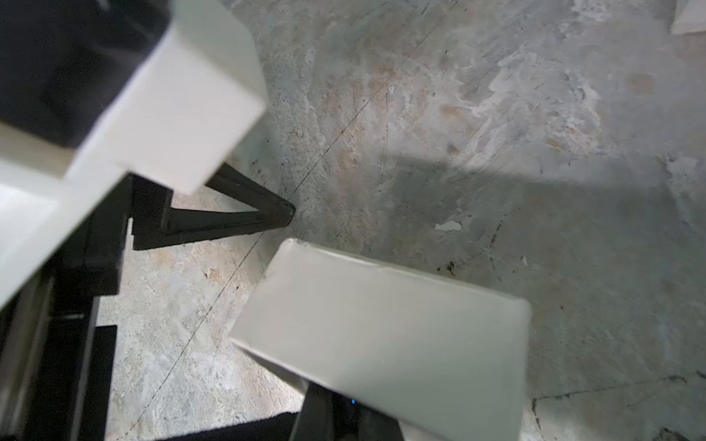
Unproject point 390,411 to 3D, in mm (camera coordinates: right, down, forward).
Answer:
(9, 41, 84)

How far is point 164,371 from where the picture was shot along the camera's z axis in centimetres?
21.4

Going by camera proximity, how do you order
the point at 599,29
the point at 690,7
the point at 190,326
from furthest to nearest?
the point at 190,326 > the point at 599,29 > the point at 690,7

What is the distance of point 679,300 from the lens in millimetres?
122

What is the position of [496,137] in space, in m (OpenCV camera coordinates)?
(0.063, -0.034, 0.149)

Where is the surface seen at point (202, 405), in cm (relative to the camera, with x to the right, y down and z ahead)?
(-8.6, 9.7, 19.9)

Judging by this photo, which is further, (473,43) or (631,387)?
(473,43)

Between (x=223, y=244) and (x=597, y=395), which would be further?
(x=223, y=244)

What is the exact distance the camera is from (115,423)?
226 mm

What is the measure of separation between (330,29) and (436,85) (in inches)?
2.90

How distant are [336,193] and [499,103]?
0.086 metres

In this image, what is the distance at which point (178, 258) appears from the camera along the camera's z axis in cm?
21.9

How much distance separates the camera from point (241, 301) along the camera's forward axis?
0.641 ft

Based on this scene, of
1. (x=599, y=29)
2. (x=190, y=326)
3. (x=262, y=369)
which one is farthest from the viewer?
(x=190, y=326)

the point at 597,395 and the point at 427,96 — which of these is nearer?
the point at 597,395

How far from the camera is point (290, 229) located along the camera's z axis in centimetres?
18.7

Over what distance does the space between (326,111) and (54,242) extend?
14.5 centimetres

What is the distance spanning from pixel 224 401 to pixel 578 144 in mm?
208

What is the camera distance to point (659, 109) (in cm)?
12.8

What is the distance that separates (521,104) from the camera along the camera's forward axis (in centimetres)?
14.7

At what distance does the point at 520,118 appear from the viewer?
0.480 ft

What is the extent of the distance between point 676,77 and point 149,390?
30.2 centimetres
